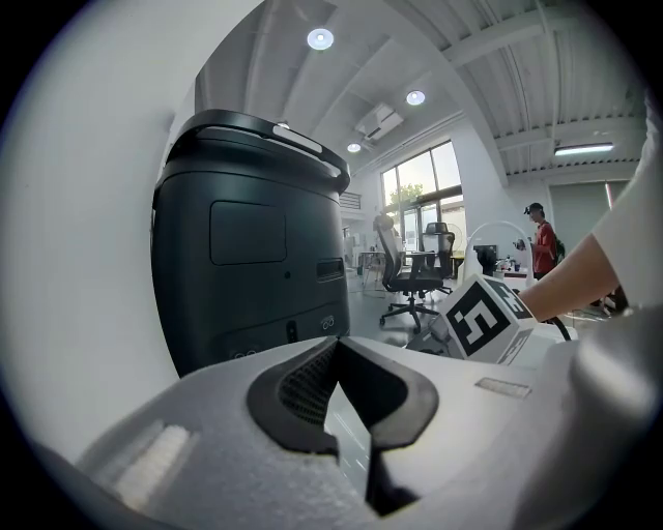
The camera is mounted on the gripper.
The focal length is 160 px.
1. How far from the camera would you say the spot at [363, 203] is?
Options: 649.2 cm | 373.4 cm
649.2 cm
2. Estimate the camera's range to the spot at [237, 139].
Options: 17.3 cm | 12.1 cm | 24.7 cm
24.7 cm
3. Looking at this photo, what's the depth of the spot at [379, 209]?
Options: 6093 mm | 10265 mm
6093 mm
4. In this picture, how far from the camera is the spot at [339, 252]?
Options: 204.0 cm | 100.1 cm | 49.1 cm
49.1 cm
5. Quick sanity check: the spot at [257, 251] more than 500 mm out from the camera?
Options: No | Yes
No
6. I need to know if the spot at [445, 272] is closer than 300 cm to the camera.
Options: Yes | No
Yes
